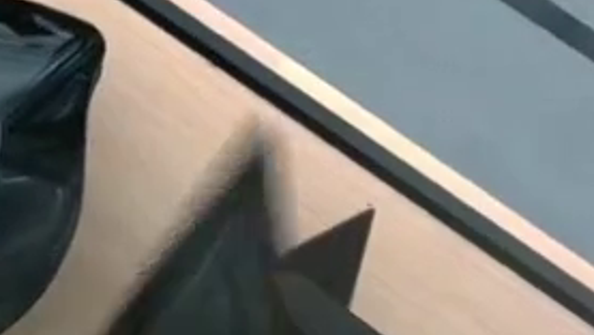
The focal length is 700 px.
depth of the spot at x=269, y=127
7.5 in.

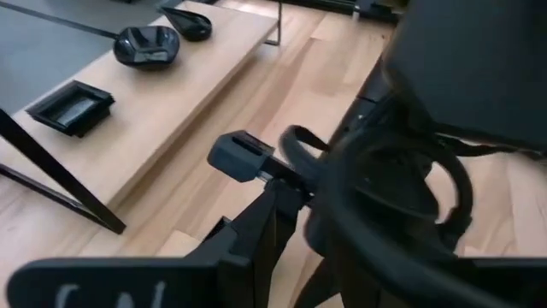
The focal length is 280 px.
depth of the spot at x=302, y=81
17.3 in.

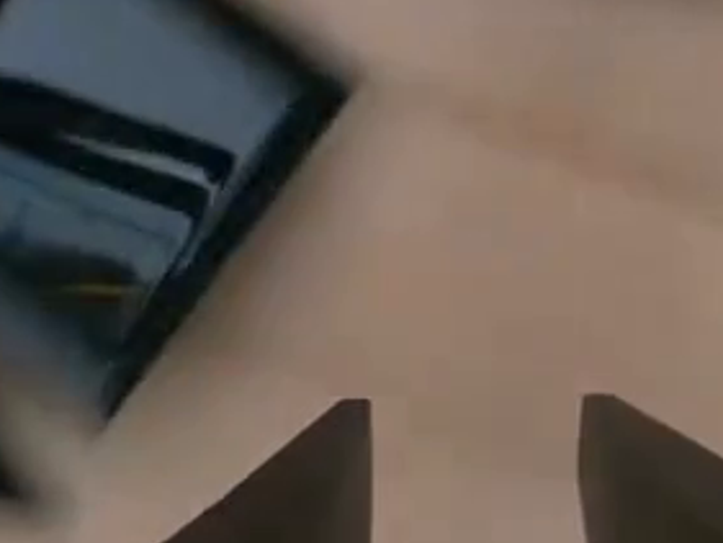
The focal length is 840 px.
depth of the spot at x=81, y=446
5.6 in.

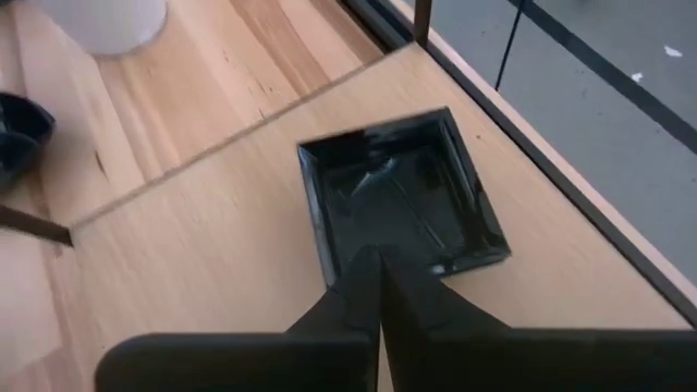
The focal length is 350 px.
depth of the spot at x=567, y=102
44.5 in.

